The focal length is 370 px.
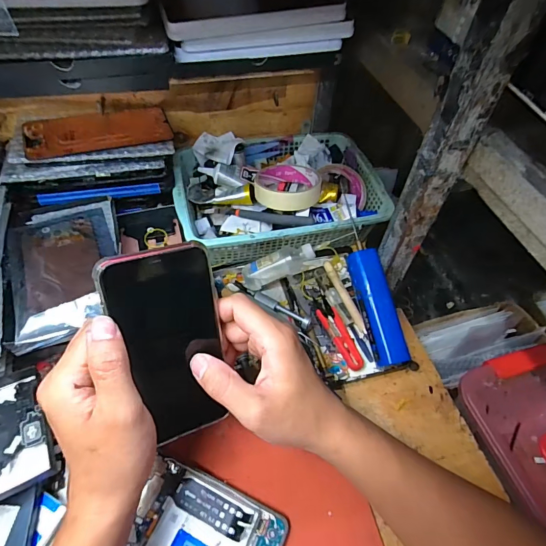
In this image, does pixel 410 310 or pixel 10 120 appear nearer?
pixel 10 120

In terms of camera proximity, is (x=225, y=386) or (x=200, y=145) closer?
(x=225, y=386)

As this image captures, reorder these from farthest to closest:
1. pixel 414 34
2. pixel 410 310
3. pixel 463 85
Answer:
pixel 410 310
pixel 414 34
pixel 463 85

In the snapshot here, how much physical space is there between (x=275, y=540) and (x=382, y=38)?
496mm

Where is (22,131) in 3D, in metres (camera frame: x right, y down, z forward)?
(-0.279, -0.158, 0.418)

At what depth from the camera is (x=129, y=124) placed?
1.488ft

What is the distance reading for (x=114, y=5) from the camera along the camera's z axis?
32.3 cm

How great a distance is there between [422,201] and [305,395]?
207 mm

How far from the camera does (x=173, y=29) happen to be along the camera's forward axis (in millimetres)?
345

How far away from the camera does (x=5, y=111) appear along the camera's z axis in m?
0.44

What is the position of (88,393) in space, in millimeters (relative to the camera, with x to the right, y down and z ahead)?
(-116, 76, 237)

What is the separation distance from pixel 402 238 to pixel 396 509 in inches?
9.50

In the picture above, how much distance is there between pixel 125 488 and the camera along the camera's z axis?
0.775 feet

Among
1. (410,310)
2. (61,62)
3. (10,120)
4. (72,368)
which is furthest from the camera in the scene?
(410,310)

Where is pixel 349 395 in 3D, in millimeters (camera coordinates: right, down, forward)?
(82, 133, 405)

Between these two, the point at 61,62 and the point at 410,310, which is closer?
the point at 61,62

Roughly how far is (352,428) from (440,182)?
22.3cm

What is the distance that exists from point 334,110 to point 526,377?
17.13 inches

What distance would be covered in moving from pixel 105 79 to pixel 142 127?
0.09 metres

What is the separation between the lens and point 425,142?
0.32m

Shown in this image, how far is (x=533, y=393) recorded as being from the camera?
1.466 ft

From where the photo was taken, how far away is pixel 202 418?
31.9 cm

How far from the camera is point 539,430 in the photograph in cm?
41.6
